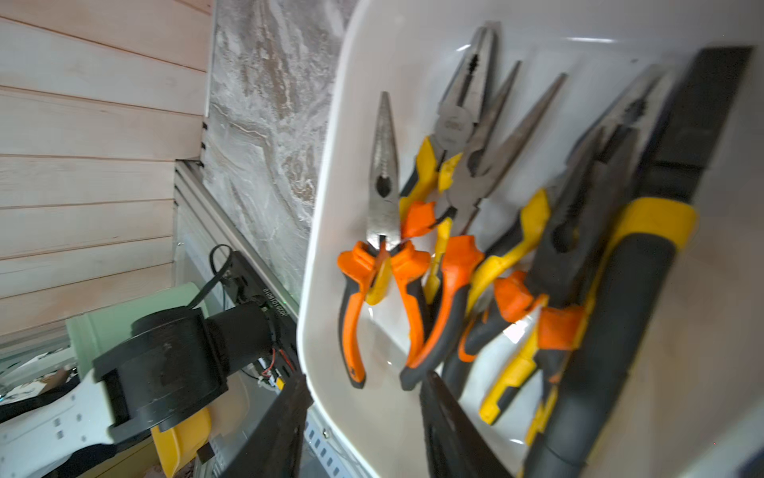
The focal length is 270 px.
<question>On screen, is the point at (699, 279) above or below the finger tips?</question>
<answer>Above</answer>
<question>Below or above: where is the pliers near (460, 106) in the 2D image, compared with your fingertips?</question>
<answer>Above</answer>
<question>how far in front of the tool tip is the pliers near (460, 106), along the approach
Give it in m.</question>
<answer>Roughly 0.091 metres</answer>
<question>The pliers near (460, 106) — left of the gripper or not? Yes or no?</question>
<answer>No</answer>
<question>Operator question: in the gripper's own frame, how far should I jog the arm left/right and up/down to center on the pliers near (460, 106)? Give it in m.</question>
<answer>Right: 0.047 metres, up: 0.082 metres</answer>
